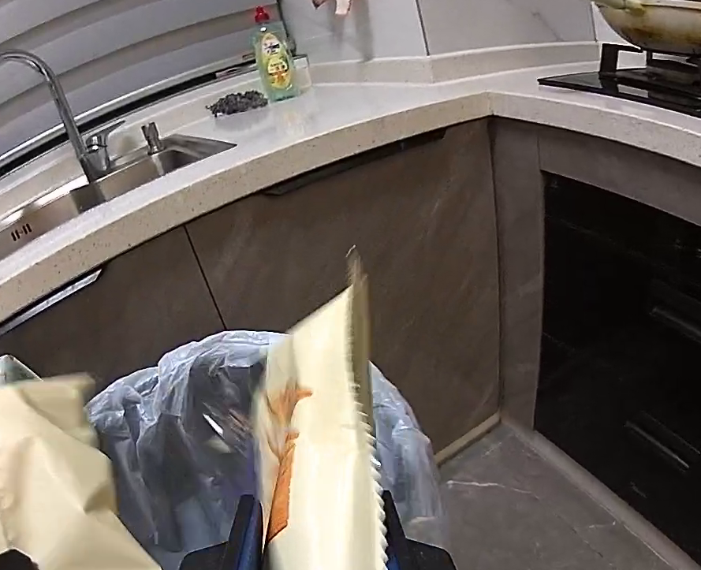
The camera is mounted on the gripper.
Estimate the true distance between the sink counter near <169, 121> and the surface at <143, 123>. Report lengths in millimeters. 66 millimetres
What's the distance from my viewpoint to the sink counter near <169, 121>? Report lengths in millimeters. 1014 millimetres
Can you tell how far the surface at <143, 123> is from the camera? Report lengths in millimeters. 963 millimetres
Looking at this photo, what's the depth of the surface at <525, 463>? Report lengths in millimeters. 1024 millimetres
